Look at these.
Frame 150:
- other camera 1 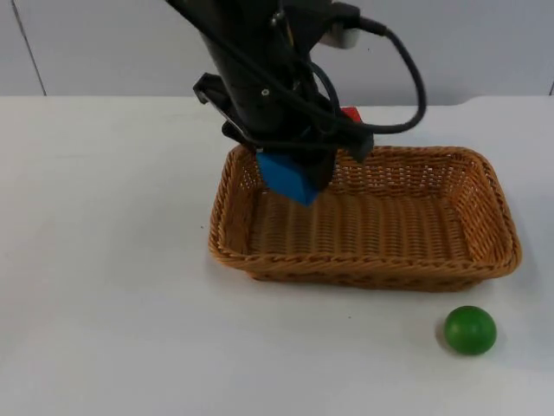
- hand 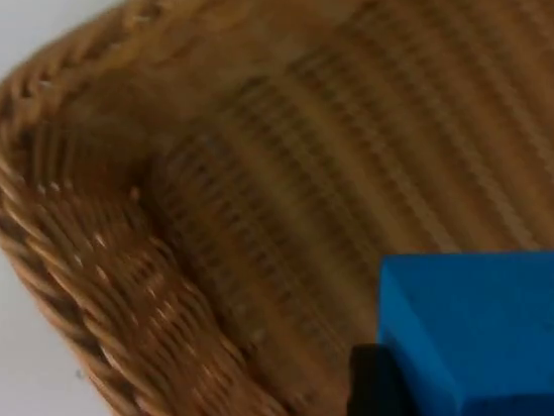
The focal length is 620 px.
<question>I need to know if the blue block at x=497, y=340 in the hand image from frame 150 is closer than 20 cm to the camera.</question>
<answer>Yes.</answer>
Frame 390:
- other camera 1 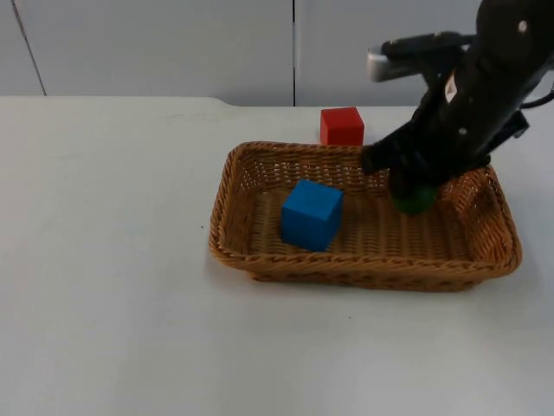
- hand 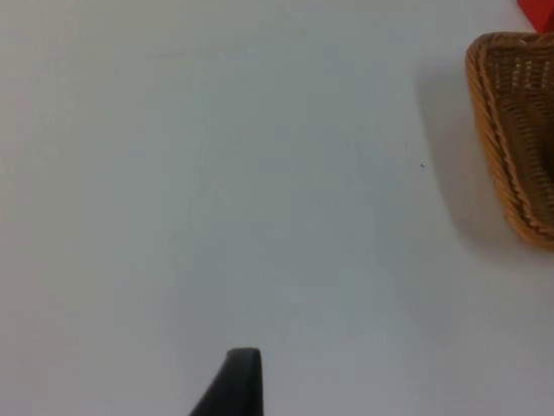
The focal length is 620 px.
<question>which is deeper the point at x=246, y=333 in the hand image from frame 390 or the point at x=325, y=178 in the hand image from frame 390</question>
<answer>point at x=325, y=178 in the hand image from frame 390</answer>
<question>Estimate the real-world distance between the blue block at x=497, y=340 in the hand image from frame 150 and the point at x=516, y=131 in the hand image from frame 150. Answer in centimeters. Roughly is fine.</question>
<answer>16</answer>
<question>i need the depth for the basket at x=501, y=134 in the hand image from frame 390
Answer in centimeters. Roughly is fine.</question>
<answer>45</answer>
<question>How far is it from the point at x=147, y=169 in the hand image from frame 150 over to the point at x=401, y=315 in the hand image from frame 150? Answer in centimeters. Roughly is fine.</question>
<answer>15</answer>
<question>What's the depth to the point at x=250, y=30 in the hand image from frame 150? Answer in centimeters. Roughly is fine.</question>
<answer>21</answer>
